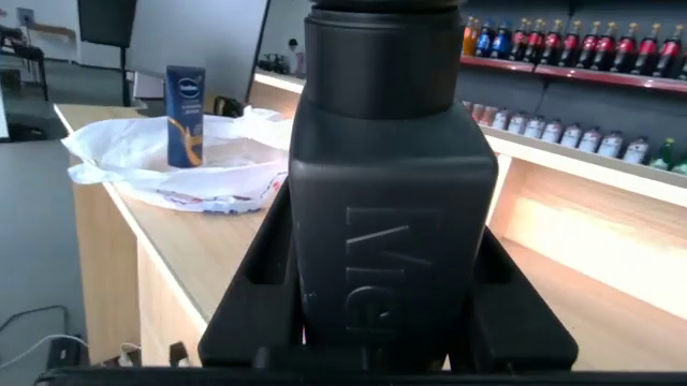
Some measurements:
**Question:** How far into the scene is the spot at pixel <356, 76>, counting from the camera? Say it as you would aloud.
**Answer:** six centimetres

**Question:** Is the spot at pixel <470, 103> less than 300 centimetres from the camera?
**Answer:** yes

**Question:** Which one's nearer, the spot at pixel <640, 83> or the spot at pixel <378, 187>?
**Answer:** the spot at pixel <378, 187>

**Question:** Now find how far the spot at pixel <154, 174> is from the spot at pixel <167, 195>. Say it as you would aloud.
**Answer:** three centimetres

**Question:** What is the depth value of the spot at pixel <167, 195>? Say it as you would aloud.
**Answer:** forty-four centimetres

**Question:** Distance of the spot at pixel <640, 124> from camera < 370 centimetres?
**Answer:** yes

